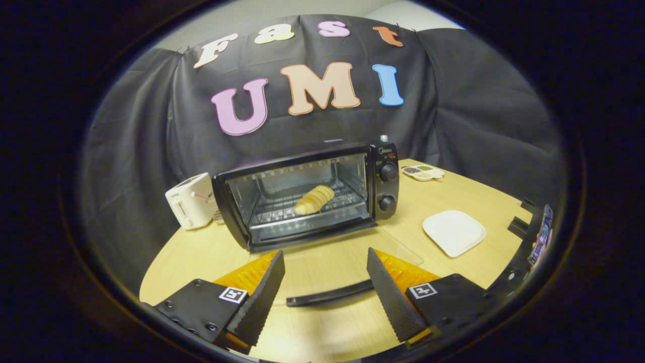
> Which of point (243,95) and point (313,282) is the camera farther from?
Point (243,95)
> Which of point (292,122) and point (313,296) is the camera farther from?
Point (292,122)
> Which of point (299,225) and point (300,105) is the camera farther from?
Point (300,105)
> If you stretched a string from point (292,122) straight to point (299,225), how long would it be in centimeters?
59.1cm
> Judge whether point (308,247) lies more than 50cm away from the camera. Return a boolean.
False
> how far between point (243,95) and point (308,247)
I need it in centimeters.
80.5cm
